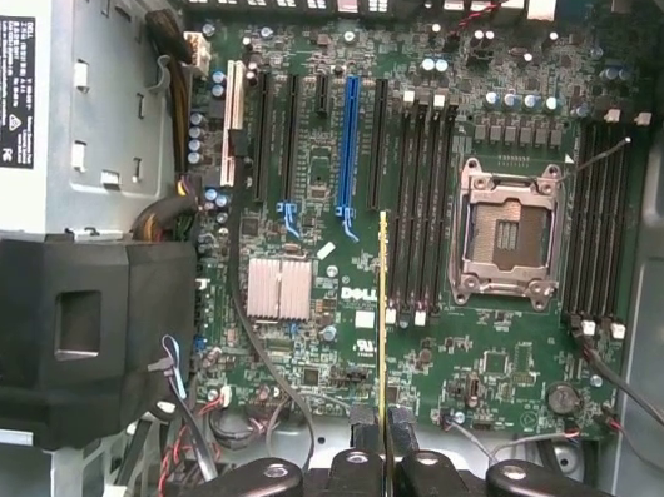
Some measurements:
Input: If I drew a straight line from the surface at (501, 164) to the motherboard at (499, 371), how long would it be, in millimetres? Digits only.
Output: 147
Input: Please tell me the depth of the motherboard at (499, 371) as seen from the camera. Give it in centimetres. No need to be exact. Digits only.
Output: 35
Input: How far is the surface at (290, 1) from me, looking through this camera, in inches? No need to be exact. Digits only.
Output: 13
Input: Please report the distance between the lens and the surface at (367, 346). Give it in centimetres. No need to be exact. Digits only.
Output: 36
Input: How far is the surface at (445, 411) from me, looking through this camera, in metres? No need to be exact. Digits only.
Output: 0.35
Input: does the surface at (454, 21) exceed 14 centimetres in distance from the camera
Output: Yes.
